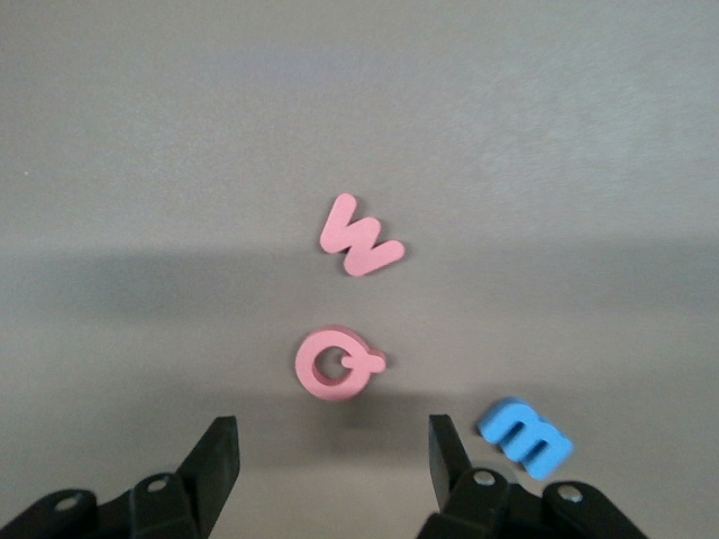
Is the small blue toy letter left or right of the gripper, and by how much (millimeters)? 86 to the right
how far do I still have to push forward to be even with the small blue toy letter
Report lengths in millimeters. Leave out the unit. 28
My hand camera: how far up or down to the small blue toy letter from my aim (millimeters)? 19 down
